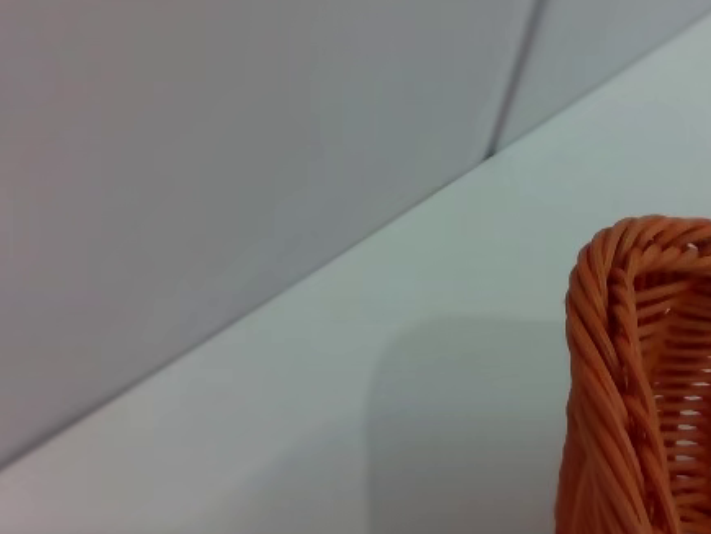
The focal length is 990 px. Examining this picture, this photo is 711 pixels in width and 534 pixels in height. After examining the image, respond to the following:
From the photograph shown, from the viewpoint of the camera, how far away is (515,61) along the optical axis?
36.6 centimetres

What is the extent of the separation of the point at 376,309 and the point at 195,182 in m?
0.093

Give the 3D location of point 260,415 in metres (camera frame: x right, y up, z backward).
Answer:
(-0.031, -0.048, -0.326)

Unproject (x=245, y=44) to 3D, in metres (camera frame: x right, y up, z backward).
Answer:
(-0.028, 0.057, -0.258)

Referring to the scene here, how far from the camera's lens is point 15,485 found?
0.995 ft

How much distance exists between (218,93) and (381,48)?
0.058m

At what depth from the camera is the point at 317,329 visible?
348 mm

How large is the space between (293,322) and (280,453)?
5.0 cm

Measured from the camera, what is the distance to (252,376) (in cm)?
33.4

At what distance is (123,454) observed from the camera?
0.312 metres

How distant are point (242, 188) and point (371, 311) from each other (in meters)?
0.072

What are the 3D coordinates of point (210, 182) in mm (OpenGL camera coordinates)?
(-43, 25, -296)

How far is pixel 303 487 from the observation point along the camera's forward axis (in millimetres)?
313

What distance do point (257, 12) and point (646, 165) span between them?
0.744ft

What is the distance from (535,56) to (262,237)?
12.7cm

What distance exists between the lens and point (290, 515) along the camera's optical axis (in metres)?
0.308

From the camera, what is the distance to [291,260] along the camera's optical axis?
0.364m

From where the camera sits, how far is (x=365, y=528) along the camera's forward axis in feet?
1.013
